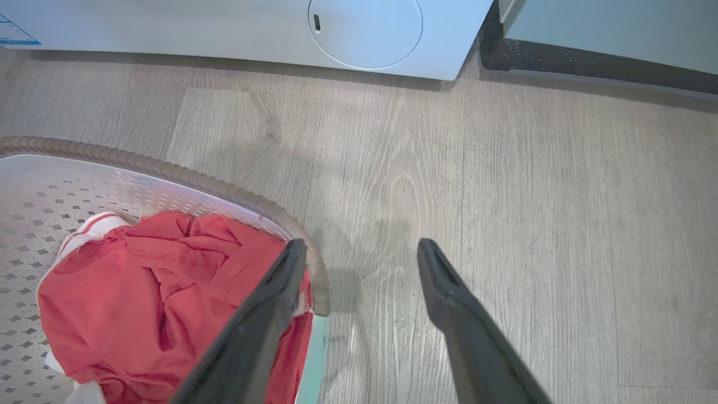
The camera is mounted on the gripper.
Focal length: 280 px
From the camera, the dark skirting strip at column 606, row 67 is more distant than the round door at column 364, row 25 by 4.0 centimetres.
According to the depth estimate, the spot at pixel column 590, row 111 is 35.4 centimetres from the camera.
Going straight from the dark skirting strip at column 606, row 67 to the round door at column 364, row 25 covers 27.7 centimetres.
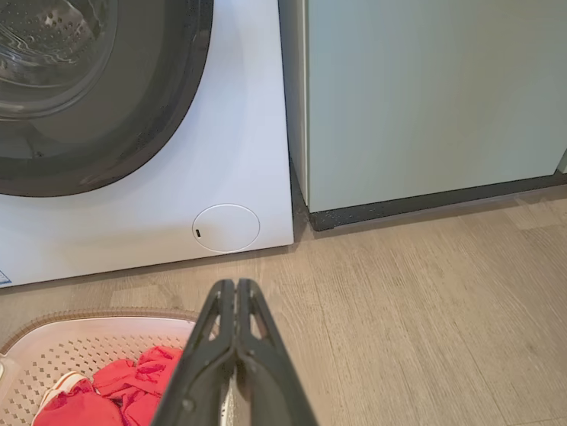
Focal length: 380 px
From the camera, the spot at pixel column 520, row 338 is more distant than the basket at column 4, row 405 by 16.4 centimetres.
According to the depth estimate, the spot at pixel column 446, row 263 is 65.9 centimetres from the camera.
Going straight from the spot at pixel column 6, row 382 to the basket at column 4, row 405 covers 2.6 centimetres.
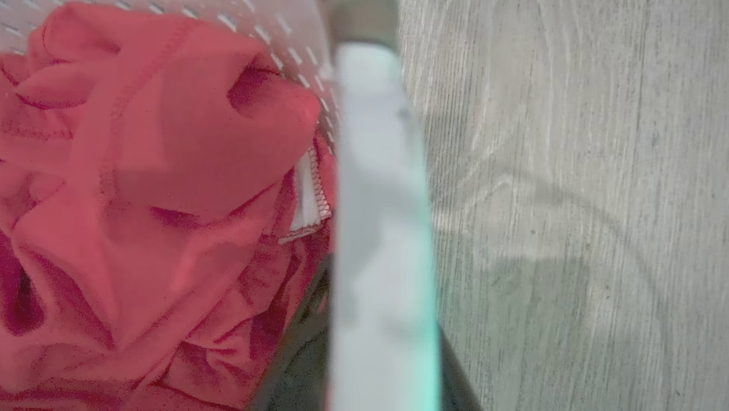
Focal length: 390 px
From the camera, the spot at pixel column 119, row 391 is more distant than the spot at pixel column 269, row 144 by 2.7 centimetres.
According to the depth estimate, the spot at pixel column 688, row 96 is 19.9 centimetres from the camera.
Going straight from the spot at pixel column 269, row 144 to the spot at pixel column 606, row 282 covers 18.6 centimetres.
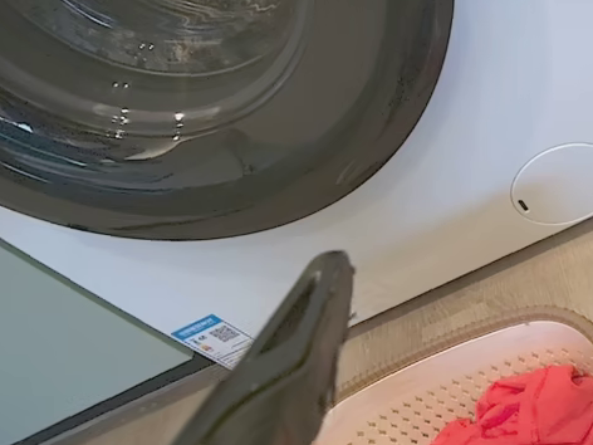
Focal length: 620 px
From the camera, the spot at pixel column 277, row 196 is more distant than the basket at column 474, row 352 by 7.4 centimetres.
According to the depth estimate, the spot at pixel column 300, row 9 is 47.5 centimetres from the camera.
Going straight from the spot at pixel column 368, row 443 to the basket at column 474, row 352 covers 12.9 centimetres.
